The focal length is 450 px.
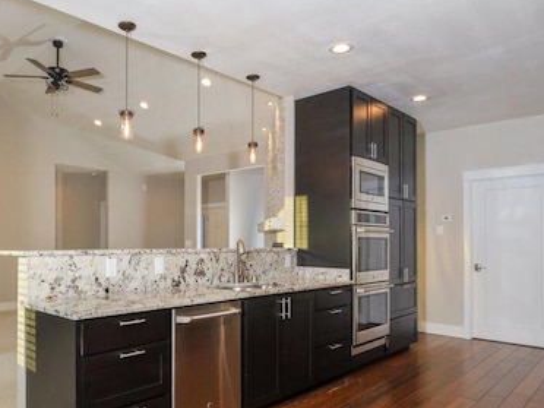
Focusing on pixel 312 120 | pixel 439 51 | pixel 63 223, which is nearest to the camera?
pixel 439 51

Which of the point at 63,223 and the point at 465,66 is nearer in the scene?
the point at 465,66

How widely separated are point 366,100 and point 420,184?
2.23m

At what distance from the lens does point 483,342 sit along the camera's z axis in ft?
18.3

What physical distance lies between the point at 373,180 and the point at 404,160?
785mm

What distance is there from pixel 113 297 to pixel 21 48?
412 cm

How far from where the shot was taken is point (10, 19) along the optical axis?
4.16 metres

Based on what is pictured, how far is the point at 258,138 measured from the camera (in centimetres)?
505

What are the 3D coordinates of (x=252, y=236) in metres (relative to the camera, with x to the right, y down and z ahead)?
(-0.21, 0.31, 4.26)

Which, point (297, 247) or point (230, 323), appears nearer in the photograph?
point (230, 323)

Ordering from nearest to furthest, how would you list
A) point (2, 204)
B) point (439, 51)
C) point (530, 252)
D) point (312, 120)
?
point (439, 51) < point (312, 120) < point (530, 252) < point (2, 204)

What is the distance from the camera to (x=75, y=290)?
8.23 ft

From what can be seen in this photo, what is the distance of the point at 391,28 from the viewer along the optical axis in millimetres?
3164

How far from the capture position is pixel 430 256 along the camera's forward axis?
615cm

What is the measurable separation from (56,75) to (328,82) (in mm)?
3075

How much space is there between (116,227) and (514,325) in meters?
6.63

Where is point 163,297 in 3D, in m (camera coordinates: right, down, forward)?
(-0.68, 0.58, 2.68)

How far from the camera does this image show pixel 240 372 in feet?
9.50

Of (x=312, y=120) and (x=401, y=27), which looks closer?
(x=401, y=27)

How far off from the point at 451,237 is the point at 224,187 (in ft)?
9.88

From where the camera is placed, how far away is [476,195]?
5951mm

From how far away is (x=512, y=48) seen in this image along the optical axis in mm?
3636

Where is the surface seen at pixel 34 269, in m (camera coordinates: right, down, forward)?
(-1.33, 0.37, 2.31)
